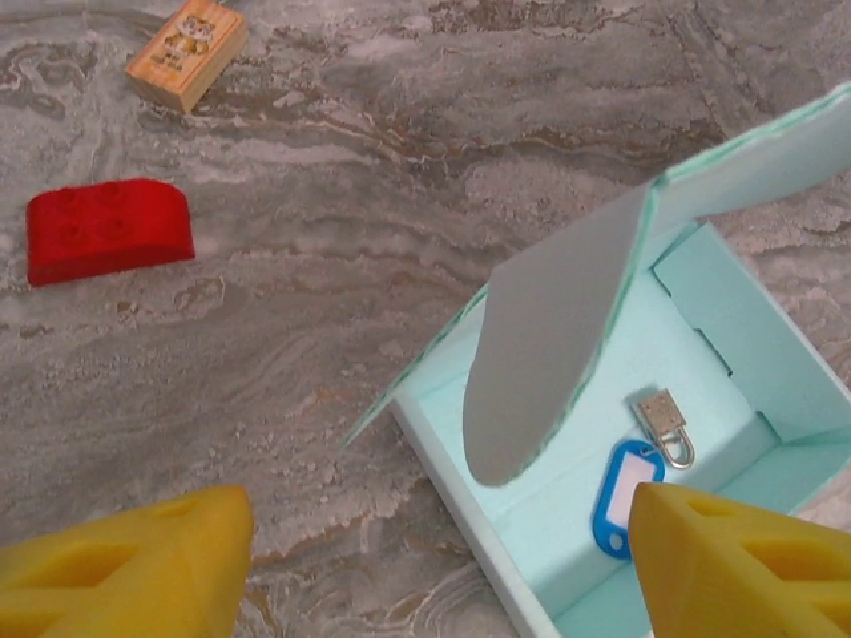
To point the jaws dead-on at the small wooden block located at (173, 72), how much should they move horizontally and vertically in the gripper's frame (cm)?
12.6 to the left, 7.2 up

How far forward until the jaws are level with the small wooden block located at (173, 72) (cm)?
20.2

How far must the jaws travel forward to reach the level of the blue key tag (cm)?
10.4

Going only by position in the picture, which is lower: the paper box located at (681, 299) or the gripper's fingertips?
the gripper's fingertips

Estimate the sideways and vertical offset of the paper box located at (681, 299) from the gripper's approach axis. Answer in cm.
11.6 to the right, 2.7 down

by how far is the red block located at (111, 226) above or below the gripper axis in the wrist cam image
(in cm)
1.6 up

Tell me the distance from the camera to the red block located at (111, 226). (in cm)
20.7

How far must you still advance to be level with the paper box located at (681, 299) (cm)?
16.1

